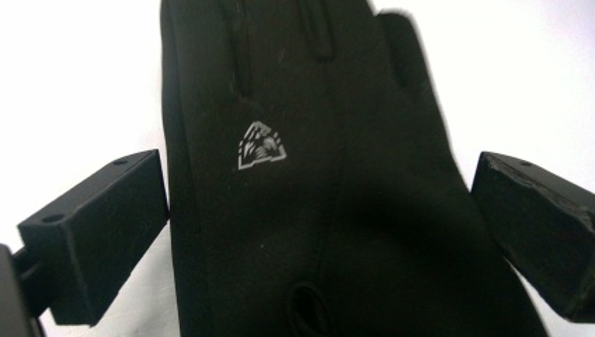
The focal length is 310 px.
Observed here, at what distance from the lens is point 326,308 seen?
95 mm

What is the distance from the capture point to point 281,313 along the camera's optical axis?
0.303 feet

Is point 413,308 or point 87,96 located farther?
point 87,96

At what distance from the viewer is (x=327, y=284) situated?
99mm

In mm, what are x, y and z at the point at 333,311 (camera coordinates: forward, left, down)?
(96, -11, 45)

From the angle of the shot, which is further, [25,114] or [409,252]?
[25,114]

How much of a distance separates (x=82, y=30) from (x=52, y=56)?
0.02 meters

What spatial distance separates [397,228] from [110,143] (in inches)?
4.61

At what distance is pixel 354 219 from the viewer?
0.11 metres

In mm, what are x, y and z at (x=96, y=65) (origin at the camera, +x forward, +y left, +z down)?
(137, 92, -47)

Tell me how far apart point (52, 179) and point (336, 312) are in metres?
0.12

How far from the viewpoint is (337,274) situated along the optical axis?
101 mm

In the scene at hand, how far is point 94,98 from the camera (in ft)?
0.43

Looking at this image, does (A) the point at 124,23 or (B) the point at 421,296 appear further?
(A) the point at 124,23

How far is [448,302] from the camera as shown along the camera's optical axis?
3.79 inches

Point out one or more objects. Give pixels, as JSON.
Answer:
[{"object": "small silver emblem", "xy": [263, 145]}, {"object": "glove", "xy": [316, 184]}]

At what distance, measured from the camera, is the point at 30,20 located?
0.14 metres
